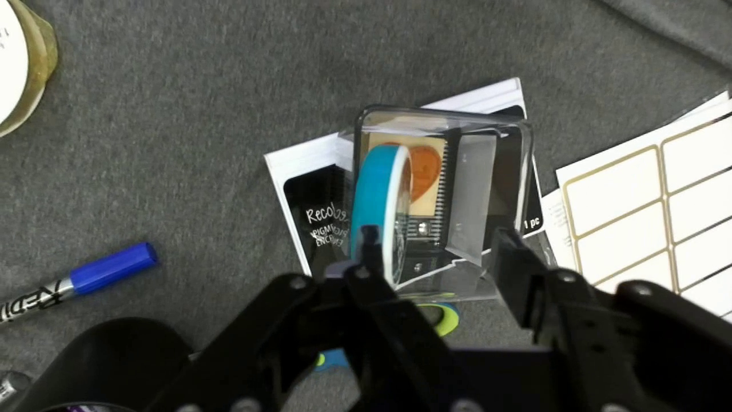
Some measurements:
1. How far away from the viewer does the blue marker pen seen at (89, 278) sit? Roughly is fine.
Approx. 26 centimeters.
